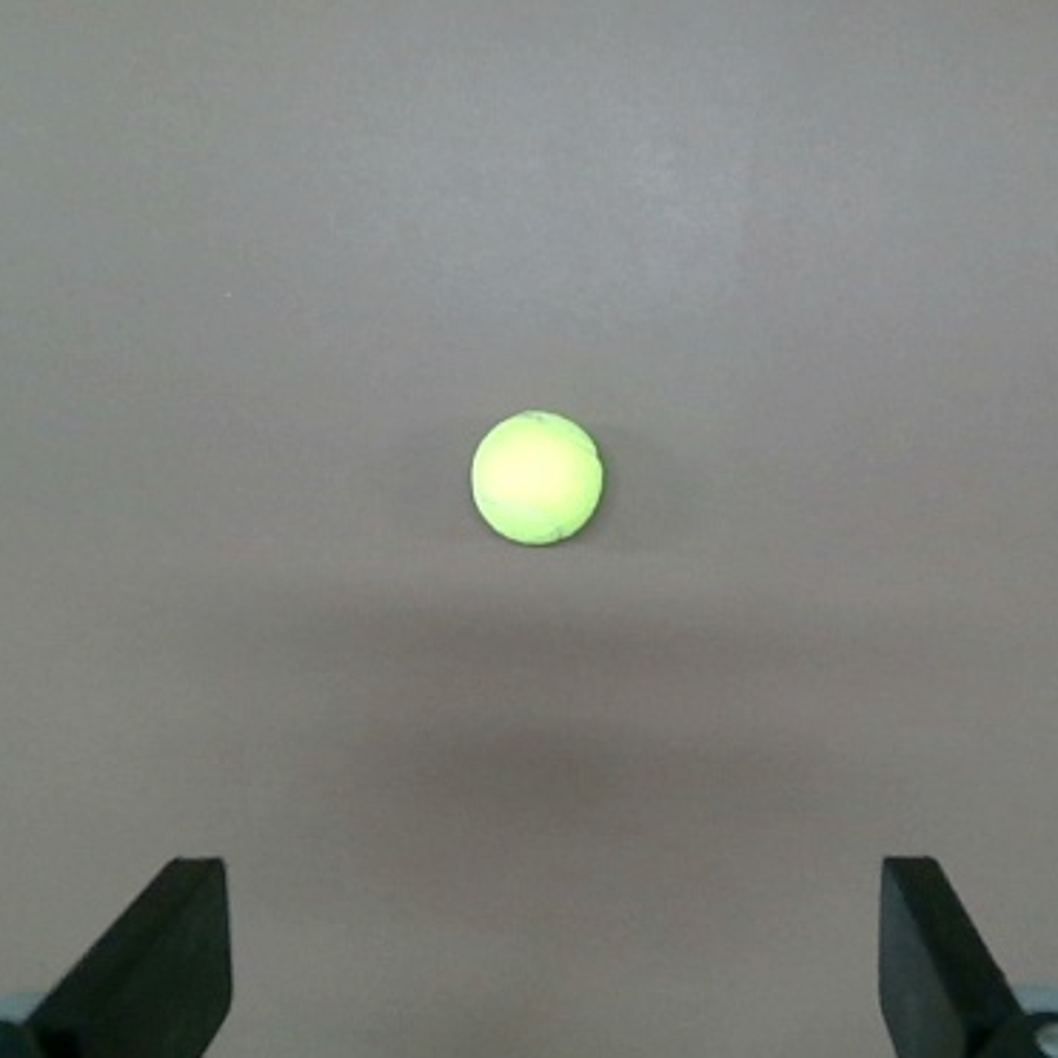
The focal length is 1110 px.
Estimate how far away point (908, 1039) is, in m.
0.131
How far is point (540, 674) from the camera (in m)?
0.600
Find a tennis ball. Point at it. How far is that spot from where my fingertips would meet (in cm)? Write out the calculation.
Where the fingertips would meet: pixel (558, 875), depth ≈ 16.4 cm
Tennis ball: pixel (540, 474), depth ≈ 54.0 cm
Ahead = object depth - fingertip depth = 54.0 - 16.4 = 37.6 cm
Right of the fingertips ≈ -3.2 cm
Down from the fingertips ≈ -5.4 cm
Distance = sqrt(ahead^2 + right^2 + down^2) = sqrt(37.6^2 + (-3.2)^2 + (-5.4)^2) = 38.1 cm
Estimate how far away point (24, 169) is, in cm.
57.9
